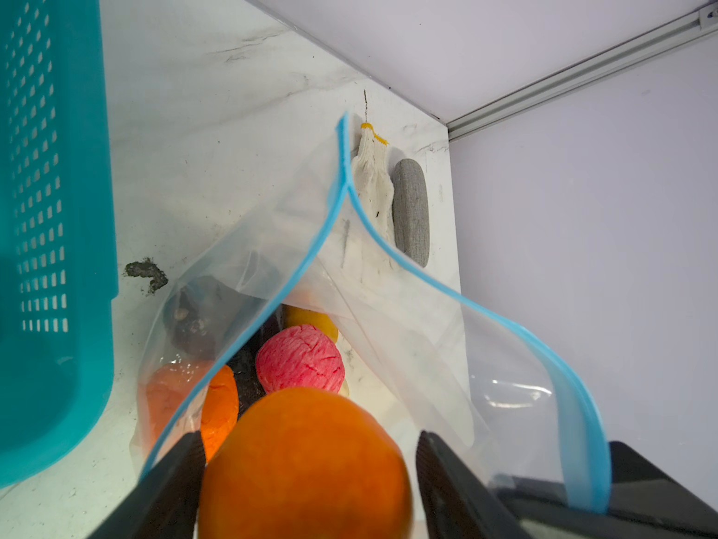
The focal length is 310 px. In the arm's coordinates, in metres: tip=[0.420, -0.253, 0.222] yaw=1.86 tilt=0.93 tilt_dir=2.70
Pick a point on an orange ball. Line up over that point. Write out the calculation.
Orange ball: pixel (307, 472)
Where the gripper would land: (312, 455)
Offset right in the picture ~ -0.015 m
Offset up in the picture ~ 0.003 m
Picture right, in the arm's axes = (cos(yaw), sin(yaw)) = (cos(1.86), sin(1.86)) = (-0.285, 0.958)
Picture up, in the arm's axes = (-sin(yaw), cos(yaw)) = (-0.958, -0.285)
Move = offset right * picture right + offset up * picture up = -0.015 * (-0.285, 0.958) + 0.003 * (-0.958, -0.285) = (0.001, -0.015) m
Target = tip + move = (0.420, -0.253) + (0.001, -0.015) = (0.421, -0.268) m
Distance to move = sqrt(0.001**2 + (-0.015)**2) = 0.015 m
Lined up before the move (within 0.02 m)? 0.015 < 0.02, so yes
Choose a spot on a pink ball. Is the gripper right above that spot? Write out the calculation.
Pink ball: pixel (301, 358)
Where the gripper would land: (312, 455)
Offset right in the picture ~ 0.087 m, after correcting for the viewing angle (in raw pixels, the point is left of the landing spot)
Offset up in the picture ~ 0.016 m
Picture right, in the arm's axes = (cos(yaw), sin(yaw)) = (cos(1.86), sin(1.86)) = (-0.285, 0.958)
Picture up, in the arm's axes = (-sin(yaw), cos(yaw)) = (-0.958, -0.285)
Move = offset right * picture right + offset up * picture up = 0.087 * (-0.285, 0.958) + 0.016 * (-0.958, -0.285) = (-0.040, 0.079) m
Target = tip + move = (0.420, -0.253) + (-0.040, 0.079) = (0.380, -0.174) m
Distance to move = sqrt((-0.040)**2 + 0.079**2) = 0.089 m
Lined up (within 0.02 m)? 0.089 >= 0.02, so no
